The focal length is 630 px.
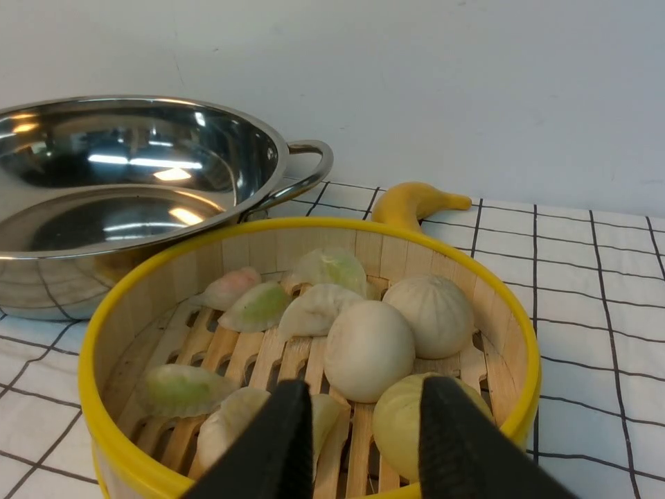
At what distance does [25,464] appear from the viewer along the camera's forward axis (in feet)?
1.032

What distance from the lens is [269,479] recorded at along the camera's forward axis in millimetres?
81

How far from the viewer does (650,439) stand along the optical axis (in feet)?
1.092

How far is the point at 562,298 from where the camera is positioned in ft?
1.459

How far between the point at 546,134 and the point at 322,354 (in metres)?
0.314

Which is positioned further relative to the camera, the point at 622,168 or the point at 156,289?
the point at 622,168

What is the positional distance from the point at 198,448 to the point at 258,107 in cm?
38.1

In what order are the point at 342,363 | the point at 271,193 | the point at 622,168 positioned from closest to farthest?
the point at 342,363
the point at 271,193
the point at 622,168

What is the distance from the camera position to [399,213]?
482mm

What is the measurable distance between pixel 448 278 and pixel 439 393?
25.3cm

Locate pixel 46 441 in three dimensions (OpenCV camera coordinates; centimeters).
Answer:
(-14.7, 9.9, 32.7)

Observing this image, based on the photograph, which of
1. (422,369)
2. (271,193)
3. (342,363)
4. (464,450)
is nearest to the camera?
(464,450)

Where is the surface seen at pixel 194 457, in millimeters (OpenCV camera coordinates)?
(-66, 99, 299)

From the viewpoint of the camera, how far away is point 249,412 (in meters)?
0.286

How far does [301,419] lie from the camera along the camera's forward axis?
0.324ft

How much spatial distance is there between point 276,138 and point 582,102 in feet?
0.841

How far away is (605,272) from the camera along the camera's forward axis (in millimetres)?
473

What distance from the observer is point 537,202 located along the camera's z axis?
0.574 metres

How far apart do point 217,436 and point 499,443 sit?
8.07 inches

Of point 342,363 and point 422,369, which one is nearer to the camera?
point 342,363

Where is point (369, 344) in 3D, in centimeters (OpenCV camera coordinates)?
(1.8, 4.7, 30.5)

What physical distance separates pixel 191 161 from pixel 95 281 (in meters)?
0.203

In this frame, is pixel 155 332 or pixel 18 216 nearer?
pixel 155 332
